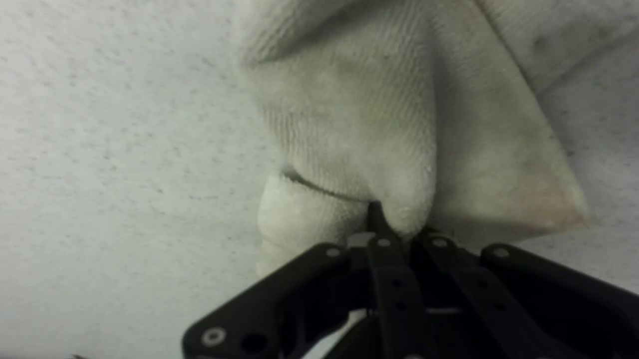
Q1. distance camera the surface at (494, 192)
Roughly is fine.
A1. Approximately 0.16 m.

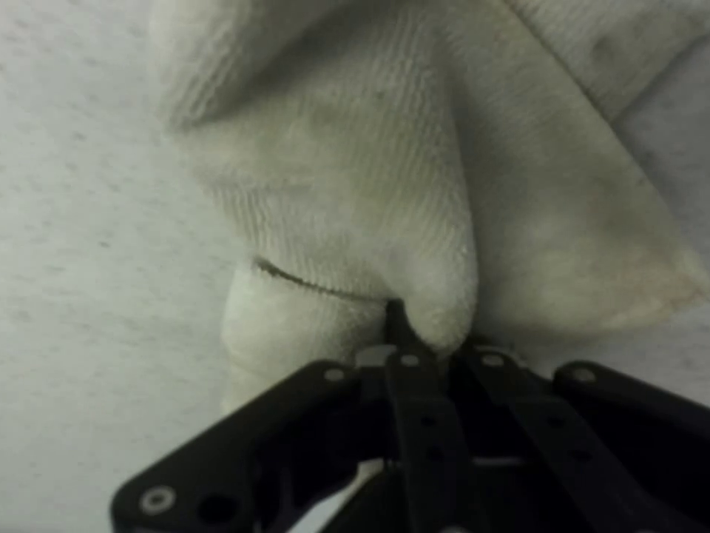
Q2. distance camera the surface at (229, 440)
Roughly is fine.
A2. Approximately 0.10 m.

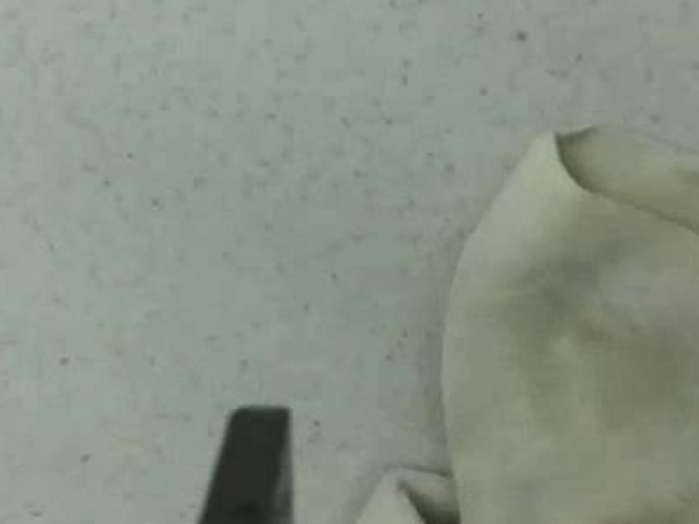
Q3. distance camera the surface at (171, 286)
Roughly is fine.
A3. Approximately 0.38 m.

